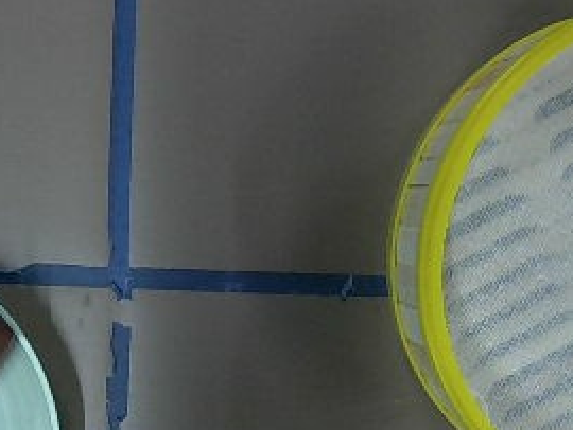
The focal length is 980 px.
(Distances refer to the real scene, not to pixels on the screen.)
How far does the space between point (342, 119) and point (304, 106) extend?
0.019 metres

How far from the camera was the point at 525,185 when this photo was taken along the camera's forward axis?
44.1cm

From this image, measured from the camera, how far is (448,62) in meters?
0.466

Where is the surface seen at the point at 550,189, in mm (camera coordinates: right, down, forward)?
(114, -11, 442)

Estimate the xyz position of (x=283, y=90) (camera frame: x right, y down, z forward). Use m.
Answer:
(-0.002, -0.057, 0.458)

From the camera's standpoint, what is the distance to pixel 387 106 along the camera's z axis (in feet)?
1.519

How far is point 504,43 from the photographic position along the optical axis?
0.468 meters

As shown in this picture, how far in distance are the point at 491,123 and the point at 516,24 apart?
60 millimetres

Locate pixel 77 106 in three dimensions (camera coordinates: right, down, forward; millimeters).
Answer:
(-95, -49, 447)

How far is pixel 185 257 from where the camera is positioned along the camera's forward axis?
0.455 metres

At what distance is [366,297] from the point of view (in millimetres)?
464

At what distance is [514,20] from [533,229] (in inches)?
3.90

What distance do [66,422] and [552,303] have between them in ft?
0.745

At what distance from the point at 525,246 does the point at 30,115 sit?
0.749ft

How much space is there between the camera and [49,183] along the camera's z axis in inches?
17.59

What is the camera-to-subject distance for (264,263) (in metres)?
0.459

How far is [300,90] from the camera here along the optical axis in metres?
0.459

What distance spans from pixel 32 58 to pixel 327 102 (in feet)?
0.446
